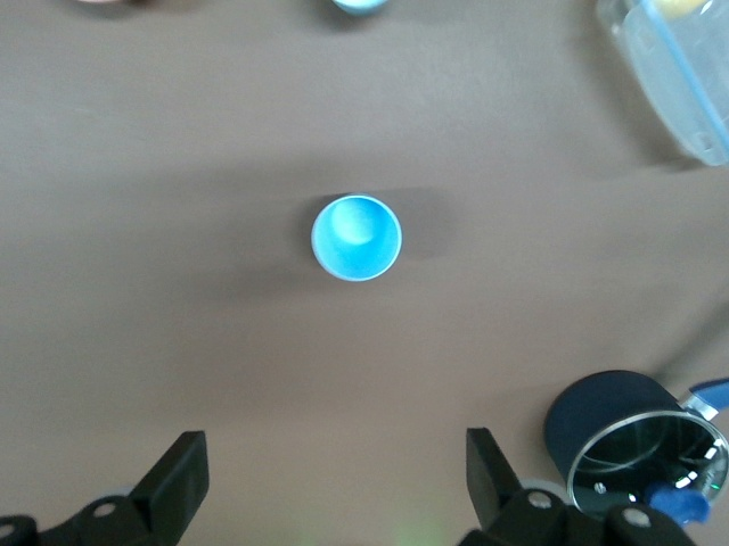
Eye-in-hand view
I'd like the distance from the camera to the spot at (259, 292). [millimeters]
Answer: 490
I'd like the distance from the camera to the spot at (444, 165). [millimeters]
Answer: 444
I'd like the distance from the camera to the spot at (352, 526). [millimeters]
Answer: 603
I'd like the distance from the camera to the spot at (531, 113). [millimeters]
Answer: 426
